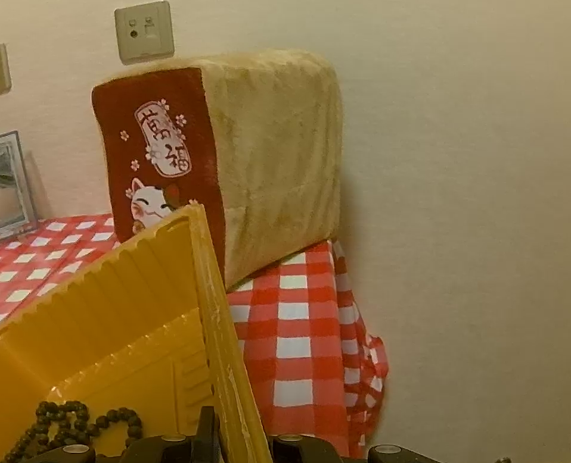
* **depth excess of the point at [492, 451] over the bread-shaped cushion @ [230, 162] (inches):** 18.0
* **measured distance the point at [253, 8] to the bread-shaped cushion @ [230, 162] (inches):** 12.7
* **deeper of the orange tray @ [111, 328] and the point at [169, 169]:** point at [169, 169]
